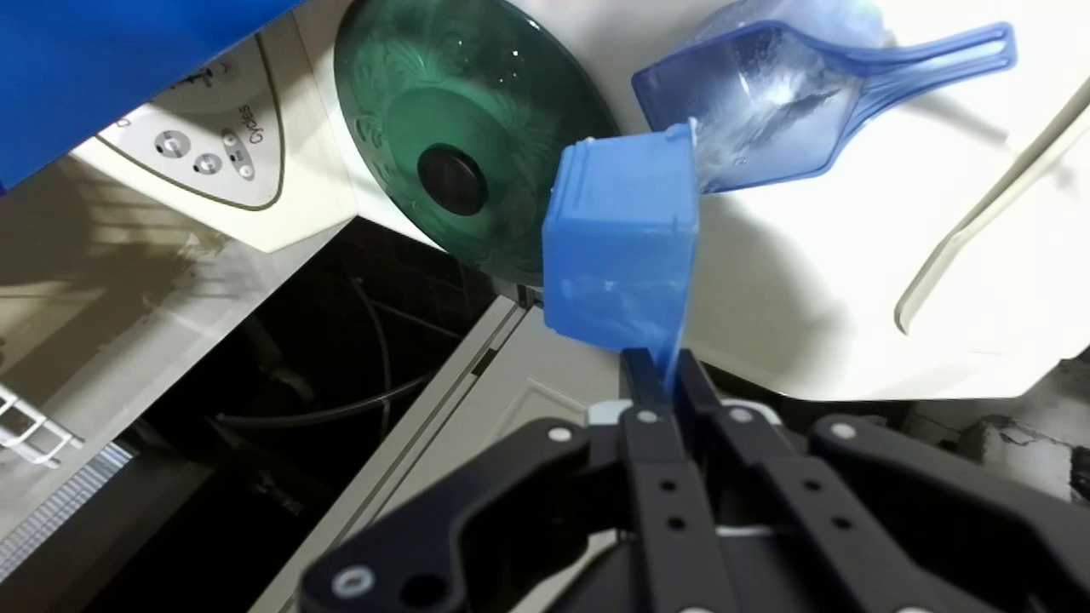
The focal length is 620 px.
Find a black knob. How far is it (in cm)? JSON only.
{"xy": [448, 171], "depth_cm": 41.7}
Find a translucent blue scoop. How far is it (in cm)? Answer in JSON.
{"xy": [781, 90], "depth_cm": 23.6}
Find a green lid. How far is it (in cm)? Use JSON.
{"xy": [471, 99], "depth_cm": 38.1}
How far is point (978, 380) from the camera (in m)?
0.437
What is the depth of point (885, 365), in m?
0.424
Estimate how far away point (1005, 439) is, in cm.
151.3
